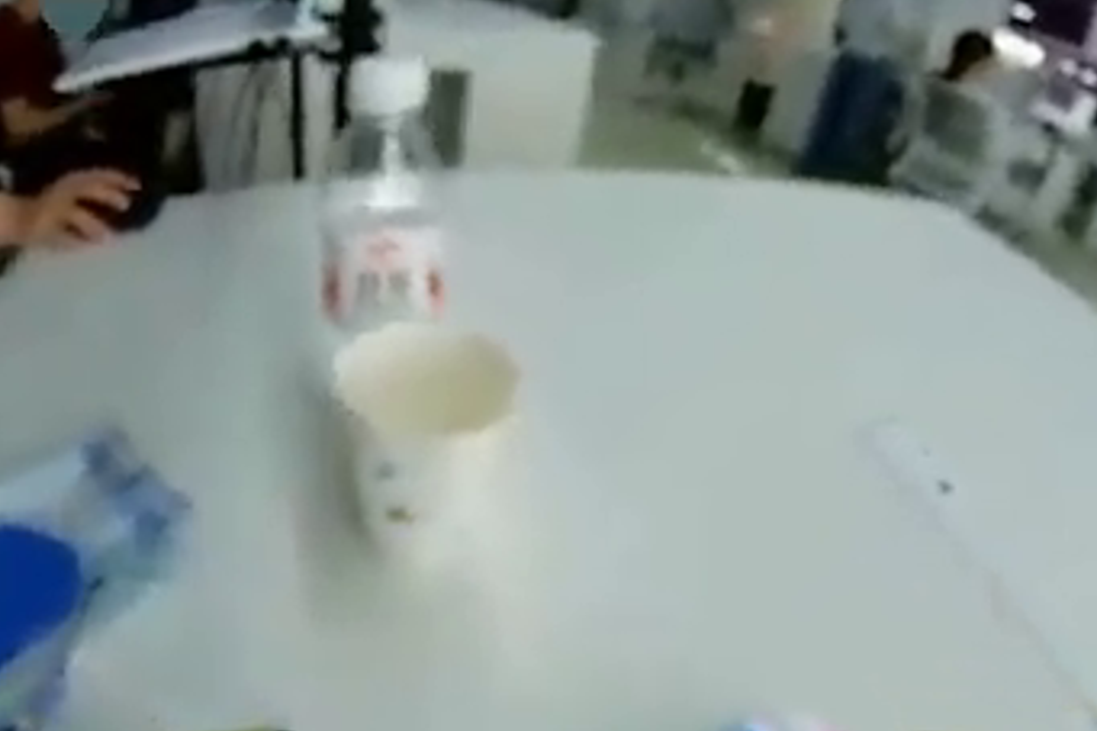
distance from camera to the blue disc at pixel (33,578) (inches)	8
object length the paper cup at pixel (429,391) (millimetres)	91
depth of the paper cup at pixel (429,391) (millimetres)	272
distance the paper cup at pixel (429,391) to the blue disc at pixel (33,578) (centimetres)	19
